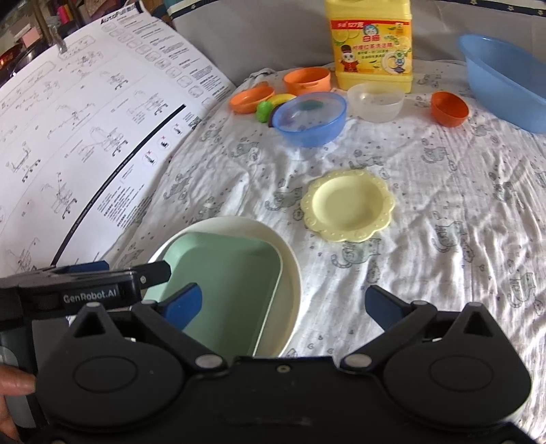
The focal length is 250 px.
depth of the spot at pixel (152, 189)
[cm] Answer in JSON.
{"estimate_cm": 42.1}

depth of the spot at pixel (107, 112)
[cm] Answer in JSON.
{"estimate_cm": 39.0}

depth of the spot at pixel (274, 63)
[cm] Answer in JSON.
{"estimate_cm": 56.8}

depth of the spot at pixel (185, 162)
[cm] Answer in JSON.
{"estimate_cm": 40.5}

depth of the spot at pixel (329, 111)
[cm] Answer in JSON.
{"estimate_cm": 34.7}

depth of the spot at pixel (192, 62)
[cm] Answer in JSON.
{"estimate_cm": 56.1}

